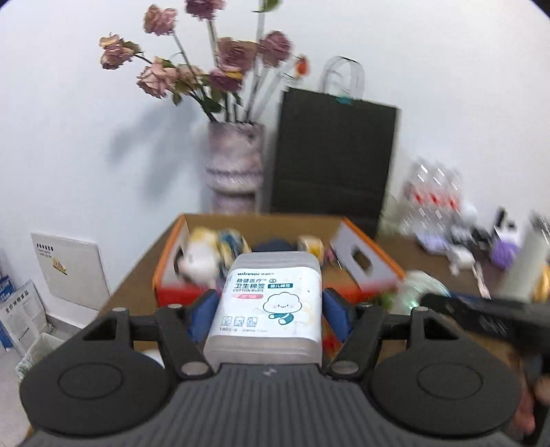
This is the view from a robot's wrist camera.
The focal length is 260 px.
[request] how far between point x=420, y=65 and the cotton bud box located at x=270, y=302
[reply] 71.2 cm
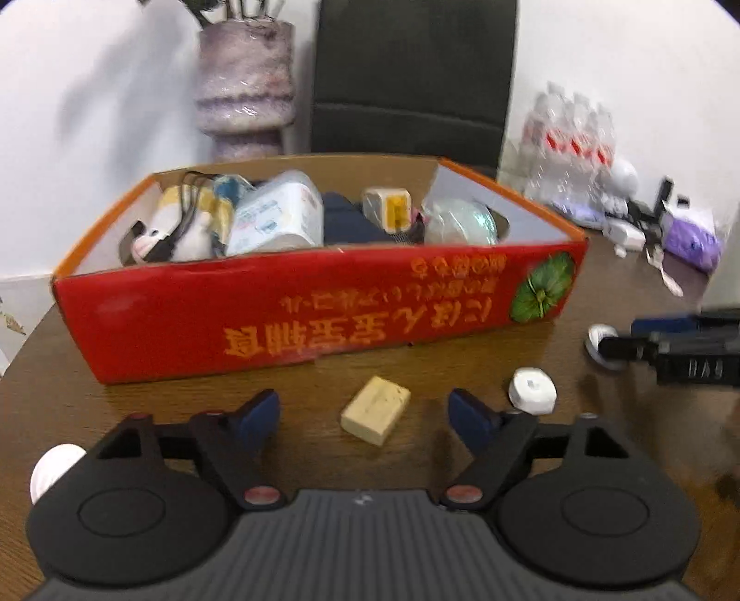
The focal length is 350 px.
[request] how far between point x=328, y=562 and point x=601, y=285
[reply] 37.7 cm
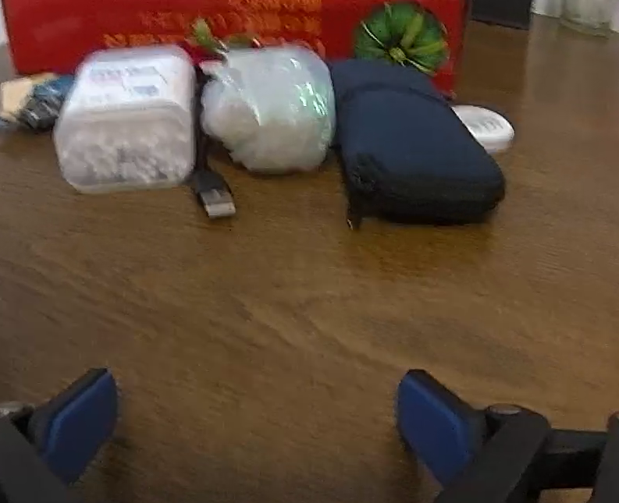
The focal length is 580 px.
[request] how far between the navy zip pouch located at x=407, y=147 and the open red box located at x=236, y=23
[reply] 16.8 cm
